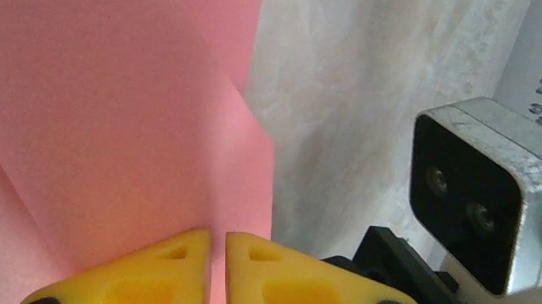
### How far away from the viewer does the paper at (86, 39) sit?
Maybe 2.8 in.

### Lateral shift needed to align the end effector with the paper at (86, 39)?
Estimate: 0.8 in left.

### On the wrist camera, does the arm need to shift up or down to be pointed dead at the paper at (86, 39)?
It's up.

